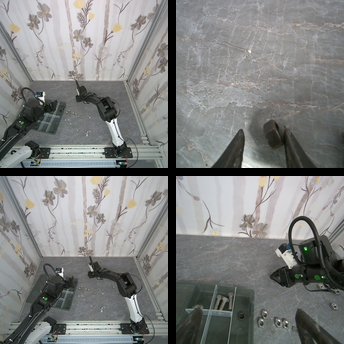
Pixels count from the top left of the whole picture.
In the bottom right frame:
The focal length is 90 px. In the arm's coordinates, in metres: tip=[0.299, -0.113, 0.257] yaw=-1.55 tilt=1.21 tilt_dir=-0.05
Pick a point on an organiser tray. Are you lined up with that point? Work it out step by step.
Organiser tray: at (246, 333)
Going straight down, the gripper lands at: (232, 337)
Gap right in the image ≈ 0.041 m
Gap up in the image ≈ 0.010 m
Image right, in the arm's axes = (cos(yaw), sin(yaw)) = (cos(-1.55), sin(-1.55)) = (0.021, -1.000)
Image up, in the arm's axes = (-sin(yaw), cos(yaw)) = (1.000, 0.021)
Move = gap right · image right + gap up · image up = 0.041 · (0.021, -1.000) + 0.010 · (1.000, 0.021) = (0.011, -0.041) m
New position = tip + move = (0.299, -0.113) + (0.011, -0.041) = (0.310, -0.154) m
Distance to move = √(0.011² + (-0.041)²) = 0.042 m
Lined up (within 0.02 m)? 0.042 ≥ 0.02, so no
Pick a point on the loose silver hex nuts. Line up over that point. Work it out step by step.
Loose silver hex nuts: at (278, 322)
Going straight down, the gripper lands at: (232, 337)
Gap right in the image ≈ 0.153 m
Gap up in the image ≈ 0.041 m
Image right, in the arm's axes = (cos(yaw), sin(yaw)) = (cos(-1.55), sin(-1.55)) = (0.021, -1.000)
Image up, in the arm's axes = (-sin(yaw), cos(yaw)) = (1.000, 0.021)
Move = gap right · image right + gap up · image up = 0.153 · (0.021, -1.000) + 0.041 · (1.000, 0.021) = (0.044, -0.152) m
New position = tip + move = (0.299, -0.113) + (0.044, -0.152) = (0.343, -0.265) m
Distance to move = √(0.044² + (-0.152)²) = 0.158 m
Lined up before the move (within 0.02 m)? 0.158 ≥ 0.02, so no
